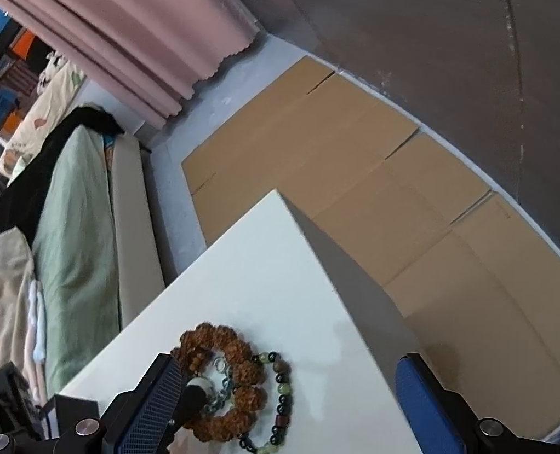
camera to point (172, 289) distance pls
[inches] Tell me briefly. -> In this image, the depth of point (172, 289) is roughly 12.6 inches.
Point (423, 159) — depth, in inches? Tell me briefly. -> Measured from the camera, point (423, 159) is 29.1 inches away.
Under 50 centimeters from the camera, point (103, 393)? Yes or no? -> yes
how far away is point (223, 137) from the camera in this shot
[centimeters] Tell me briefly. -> The distance from the camera to point (223, 137) is 126.4 centimeters.
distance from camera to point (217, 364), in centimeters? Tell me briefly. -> Along the camera's viewing axis, point (217, 364) is 24.2 centimeters out.
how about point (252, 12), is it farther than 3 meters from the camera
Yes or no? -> no
